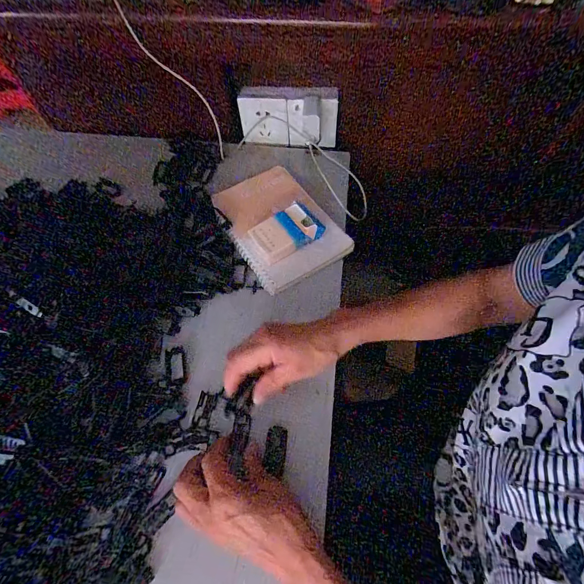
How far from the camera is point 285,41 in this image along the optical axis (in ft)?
1.452

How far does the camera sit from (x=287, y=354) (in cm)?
31.0

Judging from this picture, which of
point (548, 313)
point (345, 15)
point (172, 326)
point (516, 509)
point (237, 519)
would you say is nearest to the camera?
point (516, 509)

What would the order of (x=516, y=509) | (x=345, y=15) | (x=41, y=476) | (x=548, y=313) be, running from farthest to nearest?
(x=345, y=15) > (x=41, y=476) > (x=548, y=313) > (x=516, y=509)

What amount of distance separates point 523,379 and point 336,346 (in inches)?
6.15

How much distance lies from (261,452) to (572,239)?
35.2cm

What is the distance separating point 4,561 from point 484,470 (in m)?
0.406

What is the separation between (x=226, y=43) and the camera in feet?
1.584

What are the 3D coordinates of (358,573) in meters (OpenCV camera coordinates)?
(0.056, 0.238, 0.268)

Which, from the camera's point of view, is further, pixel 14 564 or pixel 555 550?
pixel 14 564

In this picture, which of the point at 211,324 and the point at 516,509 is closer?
the point at 516,509

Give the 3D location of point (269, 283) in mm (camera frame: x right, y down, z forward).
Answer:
(-31, -12, 439)

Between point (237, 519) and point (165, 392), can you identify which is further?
point (165, 392)

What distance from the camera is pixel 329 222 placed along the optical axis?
476 mm

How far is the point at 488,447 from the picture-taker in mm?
248

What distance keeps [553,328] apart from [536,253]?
0.108m

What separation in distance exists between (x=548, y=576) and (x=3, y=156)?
0.887m

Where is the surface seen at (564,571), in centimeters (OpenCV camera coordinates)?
(15.0, 15.4, 17.5)

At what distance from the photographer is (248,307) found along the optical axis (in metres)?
0.433

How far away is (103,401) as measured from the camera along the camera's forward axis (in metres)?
0.347

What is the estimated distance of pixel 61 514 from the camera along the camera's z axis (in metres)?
0.298

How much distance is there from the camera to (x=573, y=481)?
188mm

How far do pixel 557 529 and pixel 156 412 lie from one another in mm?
356
